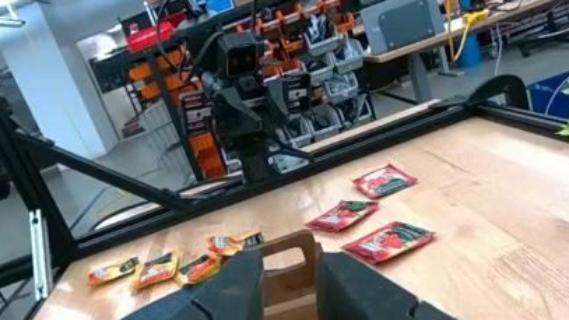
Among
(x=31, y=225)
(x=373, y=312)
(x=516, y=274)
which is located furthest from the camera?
(x=31, y=225)

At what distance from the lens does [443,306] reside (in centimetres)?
36.6

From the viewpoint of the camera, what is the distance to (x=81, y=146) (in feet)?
14.916

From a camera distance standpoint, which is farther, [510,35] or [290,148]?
[510,35]

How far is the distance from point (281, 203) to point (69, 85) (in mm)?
4416

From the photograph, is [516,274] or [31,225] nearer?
[516,274]

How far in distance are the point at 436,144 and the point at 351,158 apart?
13.3cm

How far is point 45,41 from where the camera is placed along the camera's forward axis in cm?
433.0

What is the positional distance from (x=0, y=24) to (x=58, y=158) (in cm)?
437.5

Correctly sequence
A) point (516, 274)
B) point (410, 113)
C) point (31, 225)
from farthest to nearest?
point (410, 113)
point (31, 225)
point (516, 274)

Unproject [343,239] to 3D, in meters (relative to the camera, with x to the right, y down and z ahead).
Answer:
(0.066, 0.092, 0.521)

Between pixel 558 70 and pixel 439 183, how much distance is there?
10.616 ft

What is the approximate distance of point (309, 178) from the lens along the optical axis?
753 mm

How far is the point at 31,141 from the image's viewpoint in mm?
686

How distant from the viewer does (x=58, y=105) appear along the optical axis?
4451 mm

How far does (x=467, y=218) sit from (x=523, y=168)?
4.74 inches

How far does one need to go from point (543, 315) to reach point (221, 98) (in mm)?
404

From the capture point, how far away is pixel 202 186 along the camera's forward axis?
0.827 m

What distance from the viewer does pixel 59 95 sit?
4439 millimetres

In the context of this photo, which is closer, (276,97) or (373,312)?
(373,312)

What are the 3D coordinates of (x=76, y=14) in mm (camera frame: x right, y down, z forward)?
(-2038, -1420, 4324)

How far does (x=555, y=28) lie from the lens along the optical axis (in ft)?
13.271

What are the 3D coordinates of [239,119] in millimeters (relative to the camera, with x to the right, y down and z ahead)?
(-59, -52, 587)
